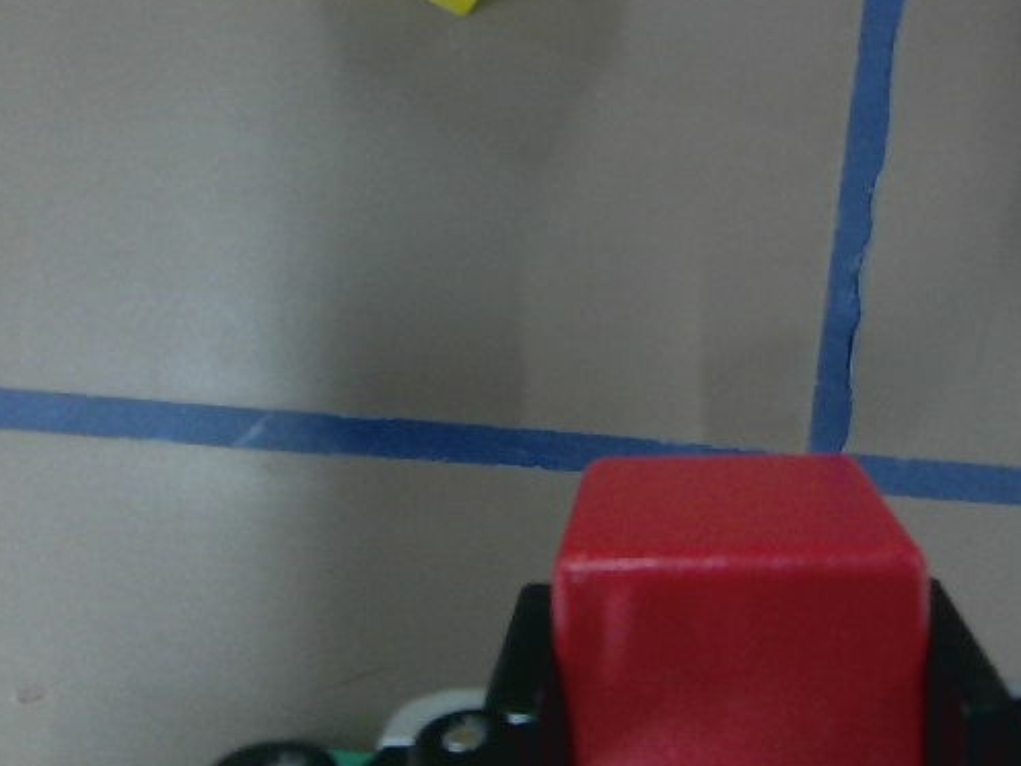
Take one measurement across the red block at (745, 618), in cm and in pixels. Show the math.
True span ~ 5.2 cm
Edges: (554, 618), (927, 618)
Apparent span = 927 - 554 = 373 px
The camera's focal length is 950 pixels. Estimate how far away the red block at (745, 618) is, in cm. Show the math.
Distance = focal length * true span / apparent span = 950 * 5.2 / 373 = 13.2 cm
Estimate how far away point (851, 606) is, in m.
0.13
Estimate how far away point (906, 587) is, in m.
0.13
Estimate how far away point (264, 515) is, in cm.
23.2
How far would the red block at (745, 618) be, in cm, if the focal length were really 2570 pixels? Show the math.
Distance = focal length * true span / apparent span = 2570 * 5.2 / 373 = 35.8 cm
